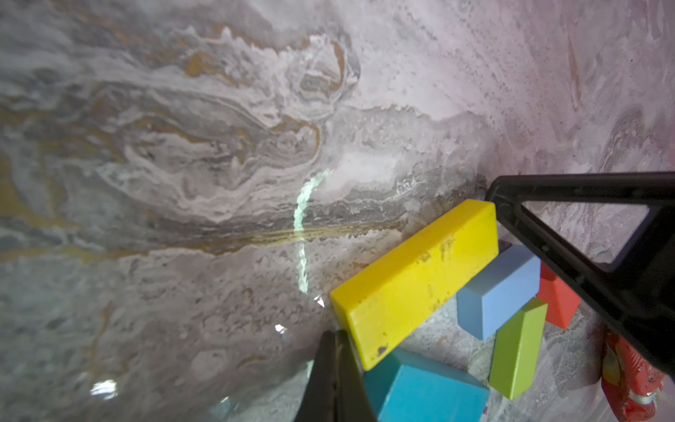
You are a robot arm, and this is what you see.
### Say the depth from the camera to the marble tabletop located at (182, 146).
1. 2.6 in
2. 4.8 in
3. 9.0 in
1.

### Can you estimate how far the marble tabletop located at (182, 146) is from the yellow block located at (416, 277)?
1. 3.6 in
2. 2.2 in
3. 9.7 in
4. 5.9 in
1.

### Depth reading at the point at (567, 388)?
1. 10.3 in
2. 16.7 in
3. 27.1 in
1.

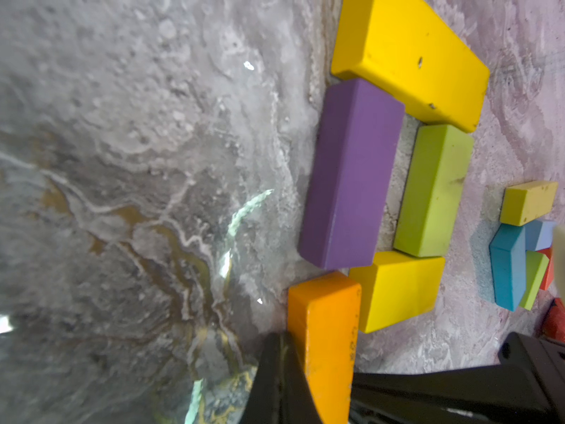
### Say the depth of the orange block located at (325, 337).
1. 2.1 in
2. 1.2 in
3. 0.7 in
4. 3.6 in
4.

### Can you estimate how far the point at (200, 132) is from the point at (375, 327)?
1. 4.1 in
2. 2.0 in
1.

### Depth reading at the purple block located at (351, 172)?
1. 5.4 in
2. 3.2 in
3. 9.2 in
2.

